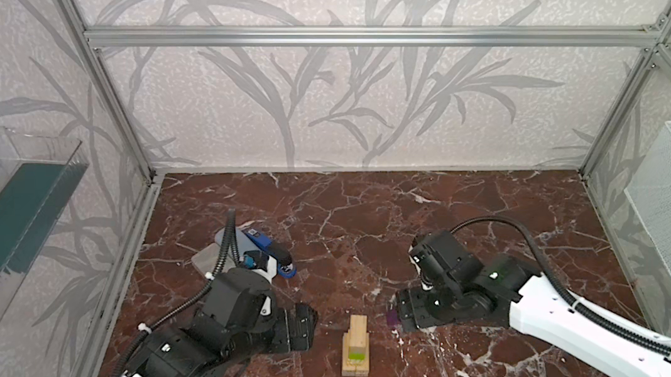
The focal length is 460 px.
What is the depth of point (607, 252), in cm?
108.2
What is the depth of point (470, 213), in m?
1.159
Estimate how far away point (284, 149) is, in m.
1.232
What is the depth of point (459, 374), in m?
0.892
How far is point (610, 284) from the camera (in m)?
1.025
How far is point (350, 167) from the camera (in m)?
1.276
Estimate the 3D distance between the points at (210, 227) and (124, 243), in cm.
22.7
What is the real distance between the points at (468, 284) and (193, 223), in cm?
76.9
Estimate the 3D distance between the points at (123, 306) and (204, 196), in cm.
33.2
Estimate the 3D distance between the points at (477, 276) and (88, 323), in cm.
86.3
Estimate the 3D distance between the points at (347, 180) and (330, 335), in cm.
44.6
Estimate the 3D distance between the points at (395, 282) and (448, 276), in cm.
41.7
